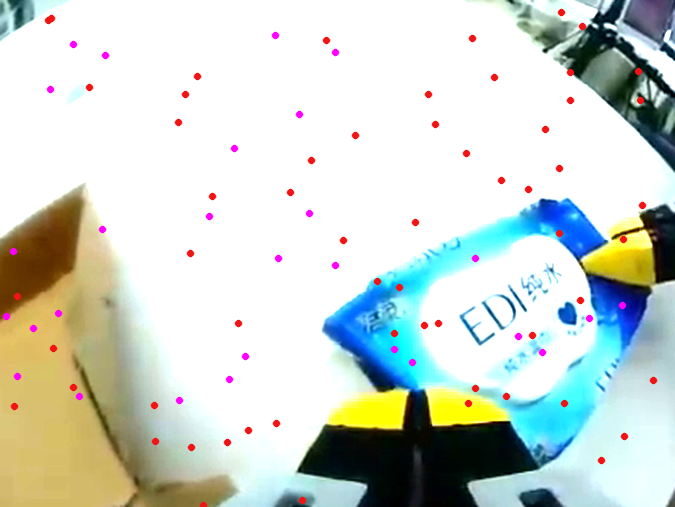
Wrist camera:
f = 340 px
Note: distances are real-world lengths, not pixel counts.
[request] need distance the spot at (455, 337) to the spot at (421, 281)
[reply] The spot at (455, 337) and the spot at (421, 281) are 3.0 centimeters apart.
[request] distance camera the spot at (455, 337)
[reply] The range from the camera to the spot at (455, 337) is 13.8 centimeters.
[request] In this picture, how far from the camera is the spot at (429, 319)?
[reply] The camera sees the spot at (429, 319) at a depth of 14.3 centimeters.
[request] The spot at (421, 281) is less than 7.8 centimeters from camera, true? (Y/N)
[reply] N.
